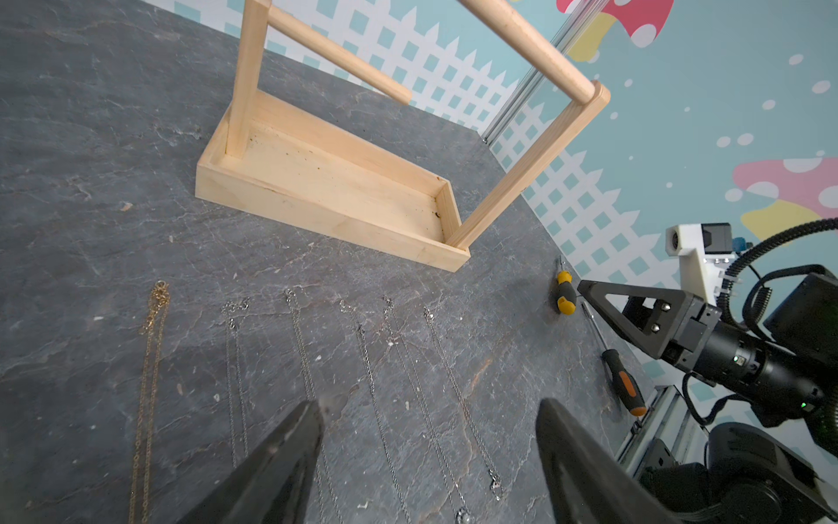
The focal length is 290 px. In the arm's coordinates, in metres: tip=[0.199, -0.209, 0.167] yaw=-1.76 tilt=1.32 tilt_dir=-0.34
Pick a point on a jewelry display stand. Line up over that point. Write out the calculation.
Jewelry display stand: pixel (283, 166)
Where the gripper would land: (295, 499)
Error right in the picture ≈ -0.106 m
Error up in the picture ≈ 0.284 m
Picture right, in the arm's axes = (cos(yaw), sin(yaw)) = (cos(-1.76), sin(-1.76)) = (-0.188, -0.982)
Picture up, in the arm's axes = (-sin(yaw), cos(yaw)) = (0.982, -0.188)
Move = error right × picture right + error up × picture up = -0.106 × (-0.188, -0.982) + 0.284 × (0.982, -0.188) = (0.299, 0.051) m
Goal = tip + move = (0.199, -0.209) + (0.299, 0.051) = (0.498, -0.158) m
Length of the move = √(0.299² + 0.051²) = 0.303 m
Lined up before moving (within 0.02 m)? 0.303 ≥ 0.02, so no
